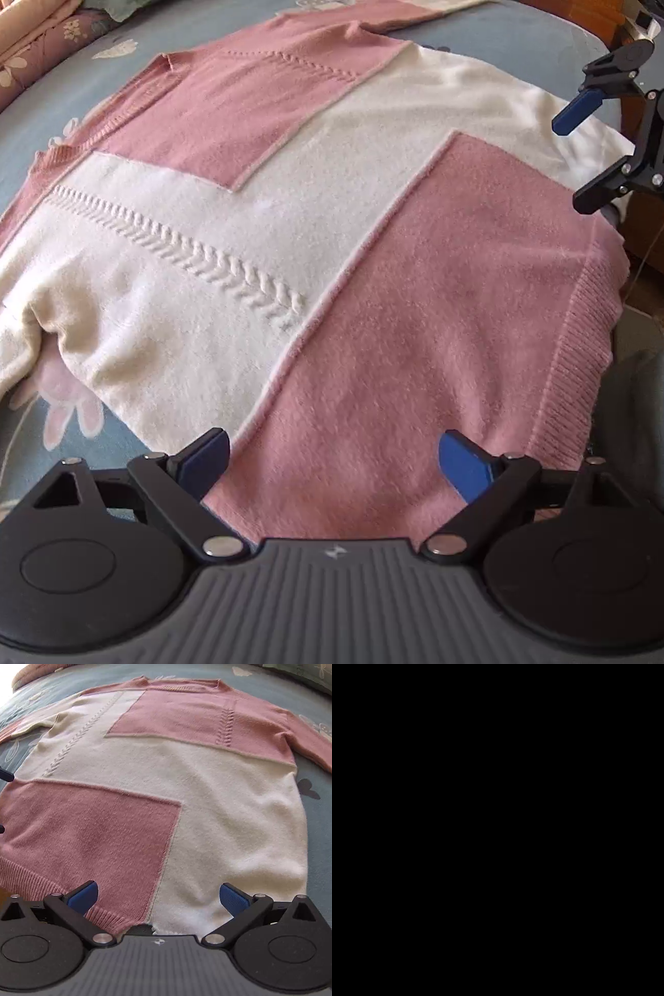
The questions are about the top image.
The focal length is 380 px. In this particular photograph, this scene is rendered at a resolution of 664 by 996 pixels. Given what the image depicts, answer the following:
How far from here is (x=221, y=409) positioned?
0.574 feet

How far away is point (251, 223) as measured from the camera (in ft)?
0.723

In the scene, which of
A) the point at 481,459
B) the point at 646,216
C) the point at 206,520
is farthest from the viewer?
the point at 646,216

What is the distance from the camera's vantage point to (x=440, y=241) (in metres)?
0.209

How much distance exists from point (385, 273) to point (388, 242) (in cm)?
2.1

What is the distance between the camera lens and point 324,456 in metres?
0.164

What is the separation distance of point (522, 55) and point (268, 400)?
489 millimetres

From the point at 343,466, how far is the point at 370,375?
0.045 m

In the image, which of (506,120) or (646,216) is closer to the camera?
(506,120)

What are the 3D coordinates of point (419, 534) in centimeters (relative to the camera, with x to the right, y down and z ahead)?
(3.8, 8.9, 14.8)

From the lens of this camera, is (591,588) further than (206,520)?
No

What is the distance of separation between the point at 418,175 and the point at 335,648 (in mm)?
249

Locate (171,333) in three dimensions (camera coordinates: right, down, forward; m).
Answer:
(-0.087, 0.000, 0.194)

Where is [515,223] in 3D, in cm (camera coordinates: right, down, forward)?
(11.7, -7.0, 21.8)

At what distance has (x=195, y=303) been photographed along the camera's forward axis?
0.200m

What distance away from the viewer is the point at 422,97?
27.9 centimetres

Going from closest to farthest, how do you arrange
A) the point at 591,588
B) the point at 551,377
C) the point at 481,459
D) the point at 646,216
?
1. the point at 591,588
2. the point at 481,459
3. the point at 551,377
4. the point at 646,216

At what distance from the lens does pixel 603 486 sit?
0.074 metres

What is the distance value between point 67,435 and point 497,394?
0.237m

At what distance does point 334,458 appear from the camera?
0.534 ft

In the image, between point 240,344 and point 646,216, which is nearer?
point 240,344

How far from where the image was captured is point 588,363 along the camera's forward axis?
0.179m

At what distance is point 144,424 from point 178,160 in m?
0.200
